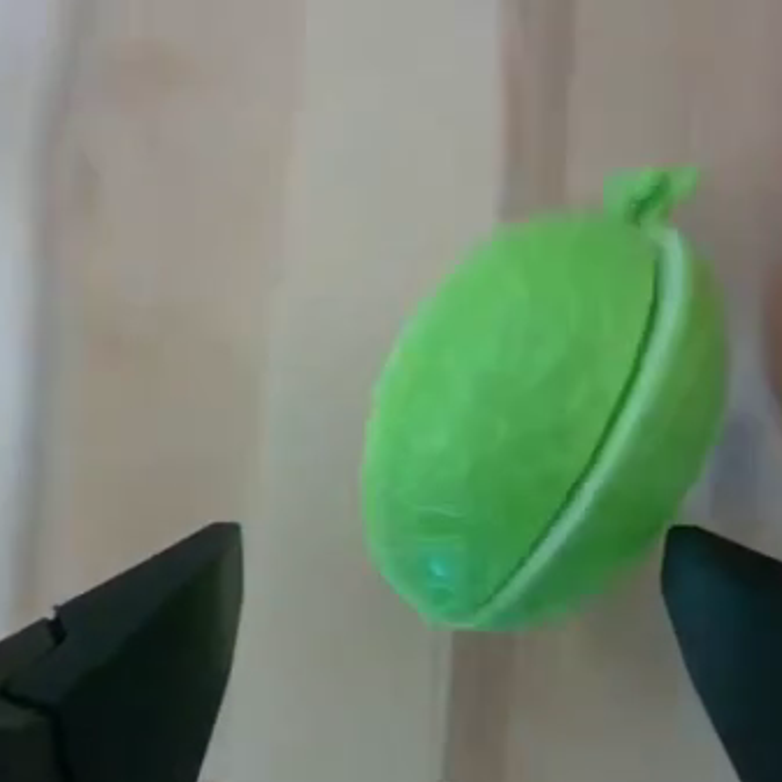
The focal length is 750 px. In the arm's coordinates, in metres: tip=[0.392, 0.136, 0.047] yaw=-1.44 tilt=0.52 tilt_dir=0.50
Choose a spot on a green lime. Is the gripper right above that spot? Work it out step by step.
Green lime: at (551, 432)
Spot straight below the gripper: (456, 556)
Error right in the image ~ 0.013 m
Error up in the image ~ 0.016 m
Image right, in the arm's axes = (cos(yaw), sin(yaw)) = (cos(-1.44), sin(-1.44)) = (0.130, -0.991)
Image up, in the arm's axes = (-sin(yaw), cos(yaw)) = (0.991, 0.130)
Move = error right * image right + error up * image up = 0.013 * (0.130, -0.991) + 0.016 * (0.991, 0.130) = (0.018, -0.011) m
Goal = tip + move = (0.392, 0.136) + (0.018, -0.011) = (0.410, 0.125) m
Length of the move = sqrt(0.018**2 + (-0.011)**2) = 0.021 m
Lined up (within 0.02 m)? 0.021 >= 0.02, so no
